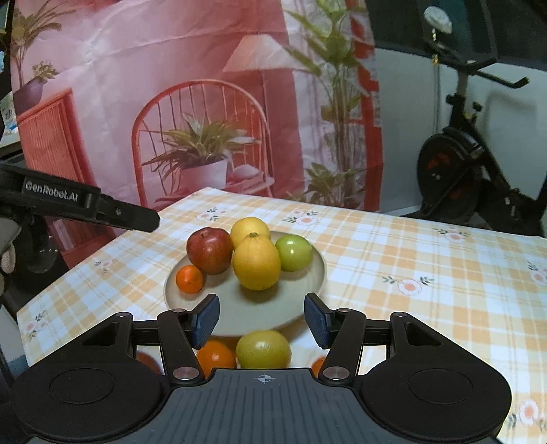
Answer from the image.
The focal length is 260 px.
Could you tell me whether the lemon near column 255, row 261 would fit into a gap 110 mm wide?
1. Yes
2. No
1

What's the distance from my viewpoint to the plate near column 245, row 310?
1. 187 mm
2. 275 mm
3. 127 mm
2

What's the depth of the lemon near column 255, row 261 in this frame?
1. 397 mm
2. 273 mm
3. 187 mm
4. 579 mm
2

